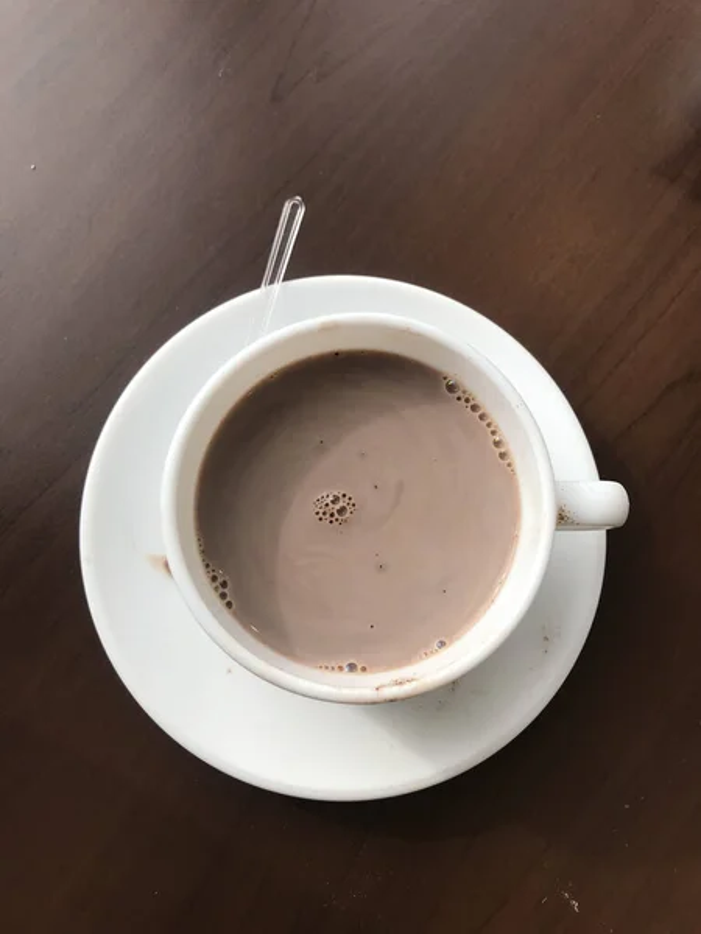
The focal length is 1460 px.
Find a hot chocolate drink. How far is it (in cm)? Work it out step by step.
Location: (359, 509)
Edges: (203, 559), (508, 463)
Size in pixels = √((508 − 203)² + (559 − 463)²) = 320 px
Actual size ≈ 8.5 cm
Depth = focal length × actual size ÷ size in pixels = 1460 × 8.5 ÷ 320 = 38.8 cm
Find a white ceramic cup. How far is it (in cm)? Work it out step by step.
Location: (524, 455)
Edges: (162, 495), (627, 511)
Size in pixels = √((627 − 162)² + (511 − 495)²) = 465 px
Actual size ≈ 11.8 cm
Depth = focal length × actual size ÷ size in pixels = 1460 × 11.8 ÷ 465 = 37.0 cm
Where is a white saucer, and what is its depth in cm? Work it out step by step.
Location: (259, 707)
Edges: (100, 441), (525, 726)
Size in pixels = √((525 − 100)² + (726 − 441)²) = 512 px
Actual size ≈ 13.8 cm
Depth = focal length × actual size ÷ size in pixels = 1460 × 13.8 ÷ 512 = 39.4 cm
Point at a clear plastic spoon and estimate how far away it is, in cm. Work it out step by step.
Location: (276, 265)
Edges: (250, 343), (298, 195)
Size in pixels = √((298 − 250)² + (343 − 195)²) = 156 px
Actual size ≈ 4.6 cm
Depth = focal length × actual size ÷ size in pixels = 1460 × 4.6 ÷ 156 = 43.1 cm
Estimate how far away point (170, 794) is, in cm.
41.8
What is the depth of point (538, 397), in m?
0.397
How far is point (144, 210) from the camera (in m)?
0.432
